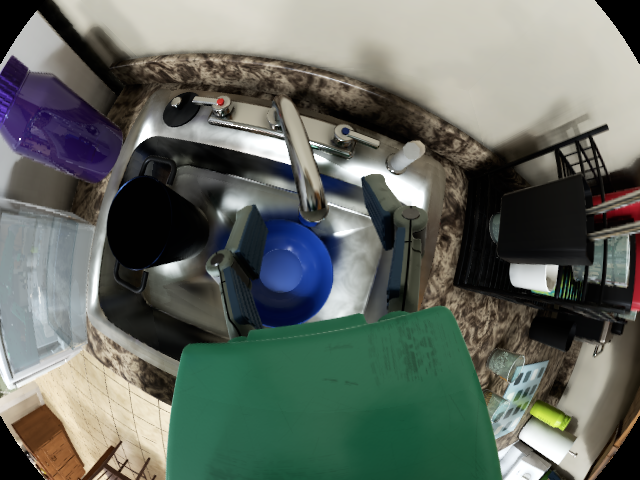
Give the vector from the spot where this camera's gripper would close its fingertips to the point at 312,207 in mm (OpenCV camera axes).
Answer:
(-1, -9, 36)

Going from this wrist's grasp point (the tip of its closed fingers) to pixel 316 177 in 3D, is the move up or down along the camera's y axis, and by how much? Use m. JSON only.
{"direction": "up", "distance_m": 0.032}

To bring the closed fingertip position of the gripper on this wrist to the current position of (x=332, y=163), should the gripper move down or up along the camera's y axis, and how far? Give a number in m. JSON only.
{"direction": "up", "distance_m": 0.104}

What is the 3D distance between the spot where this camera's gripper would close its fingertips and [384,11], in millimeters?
246

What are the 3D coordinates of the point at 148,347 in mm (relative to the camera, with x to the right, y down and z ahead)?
(-303, 190, 272)

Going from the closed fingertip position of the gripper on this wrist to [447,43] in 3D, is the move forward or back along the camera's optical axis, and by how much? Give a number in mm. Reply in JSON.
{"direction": "forward", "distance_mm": 23}

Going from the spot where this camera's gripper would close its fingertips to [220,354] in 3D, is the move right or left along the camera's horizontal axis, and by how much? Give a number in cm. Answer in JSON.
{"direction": "left", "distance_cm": 1.9}

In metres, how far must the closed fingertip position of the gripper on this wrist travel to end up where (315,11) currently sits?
0.256

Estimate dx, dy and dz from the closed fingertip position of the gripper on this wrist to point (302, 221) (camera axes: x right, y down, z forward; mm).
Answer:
(-10, 0, 62)

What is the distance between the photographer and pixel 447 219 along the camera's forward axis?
1.163 feet

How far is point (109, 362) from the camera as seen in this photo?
0.255 metres

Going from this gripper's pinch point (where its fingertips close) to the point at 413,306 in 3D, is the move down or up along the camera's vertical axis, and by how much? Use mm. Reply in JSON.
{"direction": "down", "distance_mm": 37}

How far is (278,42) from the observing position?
21.8cm

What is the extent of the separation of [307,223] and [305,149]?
0.061 metres

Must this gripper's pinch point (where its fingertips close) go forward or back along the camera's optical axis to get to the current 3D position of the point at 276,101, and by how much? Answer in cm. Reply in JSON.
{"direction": "forward", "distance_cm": 7.9}

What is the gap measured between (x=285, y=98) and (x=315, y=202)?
0.133 meters

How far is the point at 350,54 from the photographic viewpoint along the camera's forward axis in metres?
0.221

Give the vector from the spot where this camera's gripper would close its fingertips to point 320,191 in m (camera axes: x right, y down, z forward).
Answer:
(0.005, -0.021, 0.037)

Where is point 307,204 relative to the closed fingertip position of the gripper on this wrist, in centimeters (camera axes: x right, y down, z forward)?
(-0.5, -1.1, 3.6)
